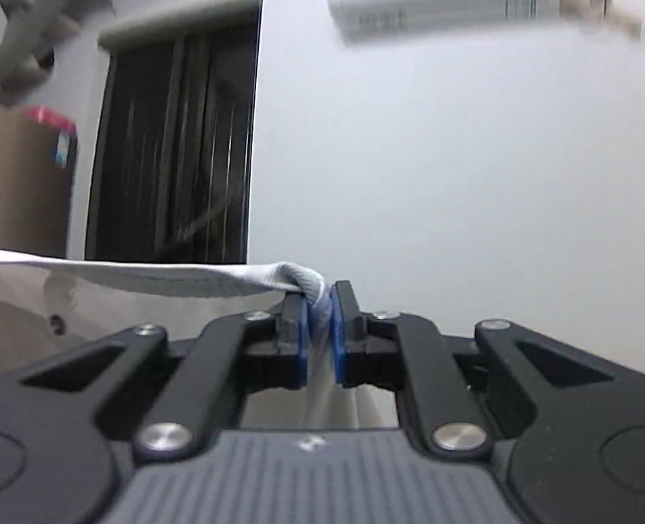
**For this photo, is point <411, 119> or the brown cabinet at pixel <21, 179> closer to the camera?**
point <411, 119>

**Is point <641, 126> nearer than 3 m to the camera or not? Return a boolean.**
true

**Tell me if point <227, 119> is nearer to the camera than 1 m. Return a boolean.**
false

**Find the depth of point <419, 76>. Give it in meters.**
1.72 m

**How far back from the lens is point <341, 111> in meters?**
1.81 m

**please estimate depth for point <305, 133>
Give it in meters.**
1.85 m

